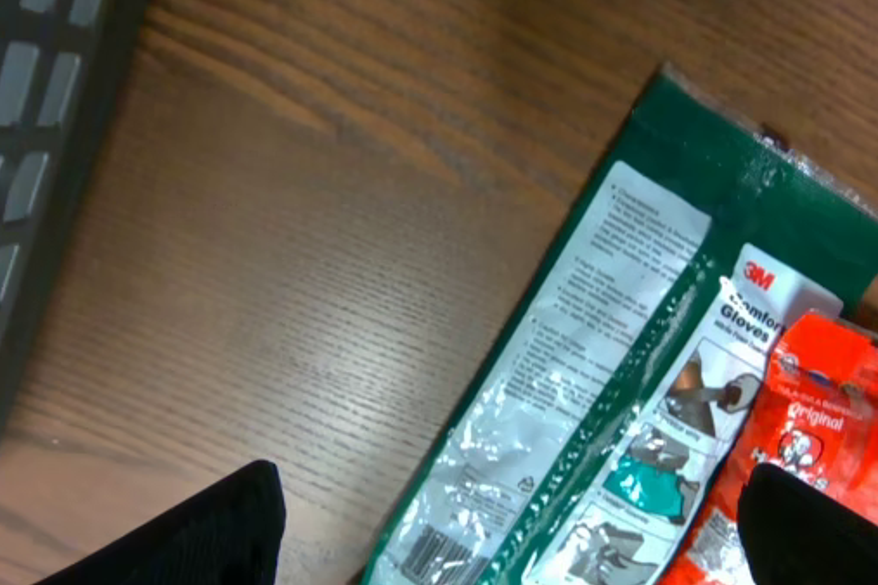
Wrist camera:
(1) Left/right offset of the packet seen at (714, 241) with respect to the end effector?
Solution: For the packet seen at (714, 241): 92 mm to the right.
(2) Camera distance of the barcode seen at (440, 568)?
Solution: Looks like 279 mm.
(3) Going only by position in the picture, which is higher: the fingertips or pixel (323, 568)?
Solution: The fingertips are higher in the picture.
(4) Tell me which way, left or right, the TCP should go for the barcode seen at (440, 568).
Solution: Left!
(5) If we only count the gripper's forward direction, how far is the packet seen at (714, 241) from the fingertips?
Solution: Still 165 mm.
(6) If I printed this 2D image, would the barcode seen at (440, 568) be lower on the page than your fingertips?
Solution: Yes.
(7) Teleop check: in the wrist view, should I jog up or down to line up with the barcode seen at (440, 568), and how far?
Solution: 174 mm down.
